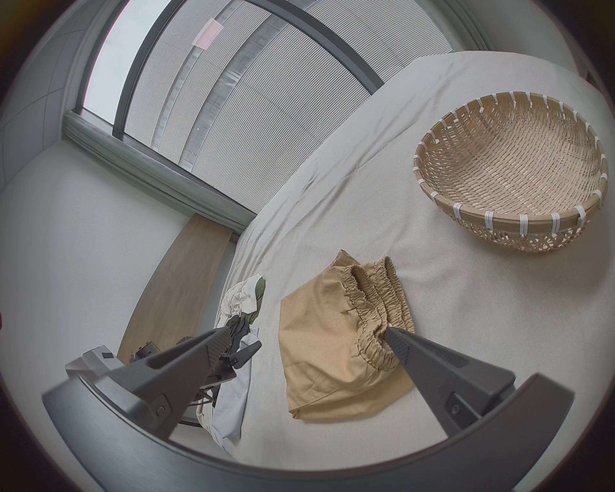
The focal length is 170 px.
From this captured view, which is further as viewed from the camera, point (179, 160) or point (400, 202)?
point (179, 160)

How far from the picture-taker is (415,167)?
18.3 cm

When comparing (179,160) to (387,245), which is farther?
(179,160)

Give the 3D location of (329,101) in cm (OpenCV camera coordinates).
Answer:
(15.3, -98.1, 89.6)

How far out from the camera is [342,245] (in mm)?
357

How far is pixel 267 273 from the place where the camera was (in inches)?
23.95

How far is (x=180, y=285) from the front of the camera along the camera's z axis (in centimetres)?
91.6

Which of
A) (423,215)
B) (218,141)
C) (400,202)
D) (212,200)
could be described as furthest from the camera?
(212,200)

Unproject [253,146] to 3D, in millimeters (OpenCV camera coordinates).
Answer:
(-395, -749, 1092)

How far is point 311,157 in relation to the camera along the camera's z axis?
3.123 ft

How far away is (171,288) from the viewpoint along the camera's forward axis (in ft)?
2.842

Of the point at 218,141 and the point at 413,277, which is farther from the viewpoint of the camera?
the point at 218,141

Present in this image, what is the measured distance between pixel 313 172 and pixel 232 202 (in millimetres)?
846

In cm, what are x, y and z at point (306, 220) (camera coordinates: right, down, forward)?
(-0.2, -8.5, 54.5)

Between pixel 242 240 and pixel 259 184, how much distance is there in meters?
0.482

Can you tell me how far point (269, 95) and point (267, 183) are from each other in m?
0.660

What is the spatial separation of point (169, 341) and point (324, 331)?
0.996 metres

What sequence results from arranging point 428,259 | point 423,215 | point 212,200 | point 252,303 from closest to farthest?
point 428,259 < point 423,215 < point 252,303 < point 212,200

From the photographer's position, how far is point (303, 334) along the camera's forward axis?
0.279 metres

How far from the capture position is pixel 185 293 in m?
0.911

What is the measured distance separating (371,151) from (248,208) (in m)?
1.250

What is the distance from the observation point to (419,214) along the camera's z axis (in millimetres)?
237

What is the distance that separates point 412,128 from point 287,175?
1048mm
